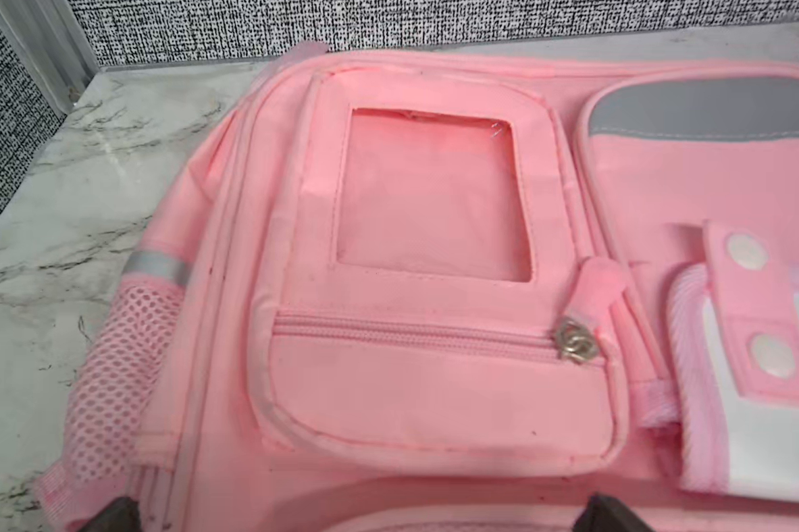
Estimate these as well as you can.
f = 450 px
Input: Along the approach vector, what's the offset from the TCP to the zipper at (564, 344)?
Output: 4.0 centimeters
